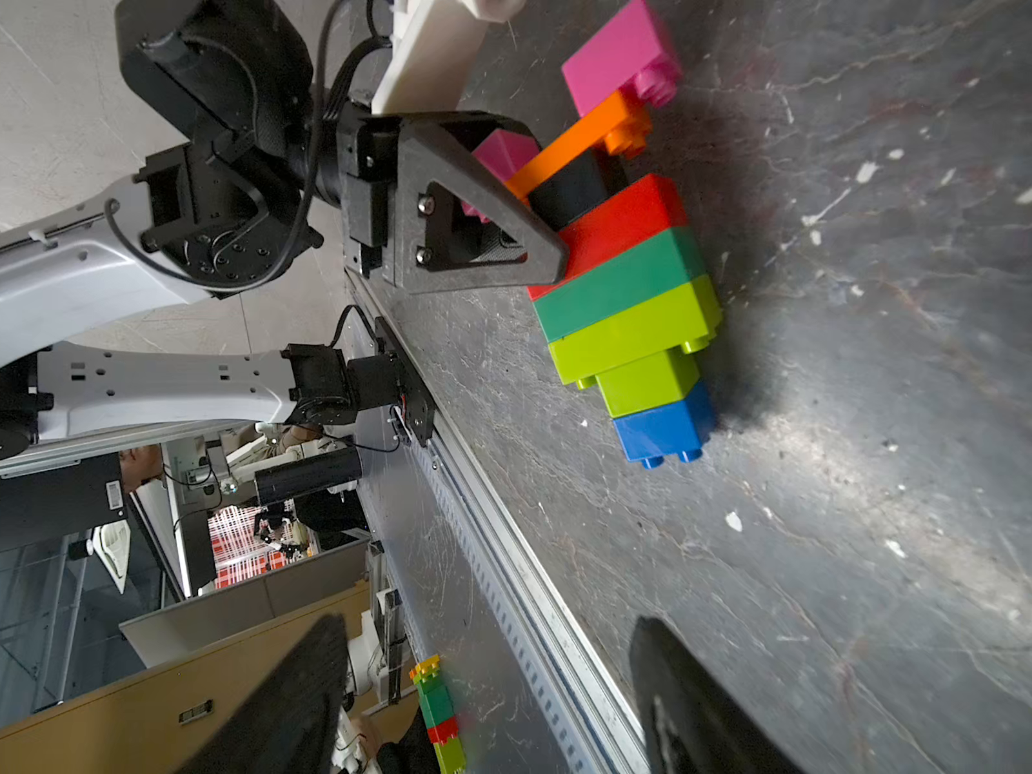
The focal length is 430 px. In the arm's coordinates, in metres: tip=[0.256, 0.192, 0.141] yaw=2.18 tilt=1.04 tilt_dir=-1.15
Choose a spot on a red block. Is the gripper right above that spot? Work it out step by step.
Red block: at (644, 211)
Spot straight below the gripper: (817, 475)
Gap right in the picture: about -0.056 m
Gap up in the picture: about 0.087 m
Picture right, in the arm's axes = (cos(yaw), sin(yaw)) = (cos(2.18), sin(2.18)) = (-0.572, 0.820)
Picture up, in the arm's axes = (-sin(yaw), cos(yaw)) = (-0.820, -0.572)
Move = gap right * picture right + gap up * picture up = -0.056 * (-0.572, 0.820) + 0.087 * (-0.820, -0.572) = (-0.039, -0.096) m
Target = tip + move = (0.256, 0.192) + (-0.039, -0.096) = (0.217, 0.096) m
Length of the move = sqrt((-0.039)^2 + (-0.096)^2) = 0.104 m
Lined up (within 0.02 m)? 0.104 >= 0.02, so no
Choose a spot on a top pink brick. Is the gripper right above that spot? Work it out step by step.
Top pink brick: at (627, 57)
Spot straight below the gripper: (817, 475)
Gap right in the picture: about -0.066 m
Gap up in the picture: about 0.135 m
Picture right, in the arm's axes = (cos(yaw), sin(yaw)) = (cos(2.18), sin(2.18)) = (-0.572, 0.820)
Picture up, in the arm's axes = (-sin(yaw), cos(yaw)) = (-0.820, -0.572)
Move = gap right * picture right + gap up * picture up = -0.066 * (-0.572, 0.820) + 0.135 * (-0.820, -0.572) = (-0.073, -0.131) m
Target = tip + move = (0.256, 0.192) + (-0.073, -0.131) = (0.183, 0.061) m
Length of the move = sqrt((-0.073)^2 + (-0.131)^2) = 0.150 m
Lined up (within 0.02 m)? 0.150 >= 0.02, so no
